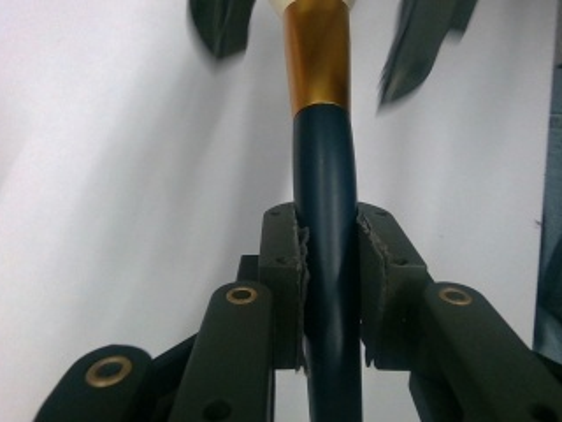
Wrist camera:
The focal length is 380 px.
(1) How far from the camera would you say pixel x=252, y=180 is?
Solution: The depth is 19.4 cm.
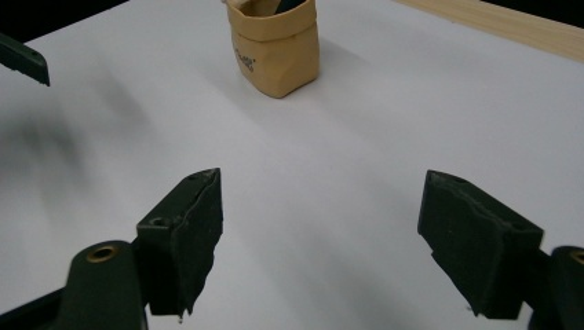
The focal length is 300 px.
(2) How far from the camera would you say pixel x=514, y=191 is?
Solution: The depth is 19.2 cm.
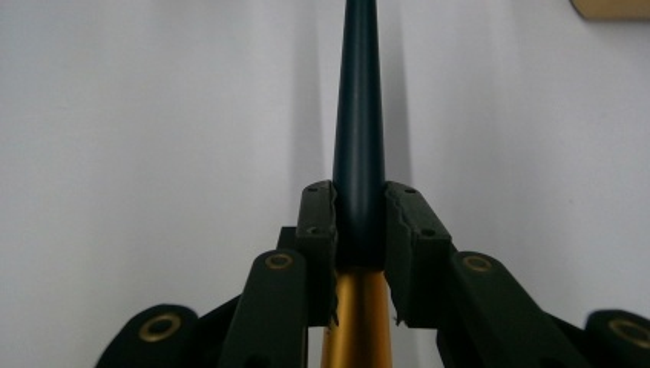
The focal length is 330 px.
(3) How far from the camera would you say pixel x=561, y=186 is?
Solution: The depth is 15.2 cm.
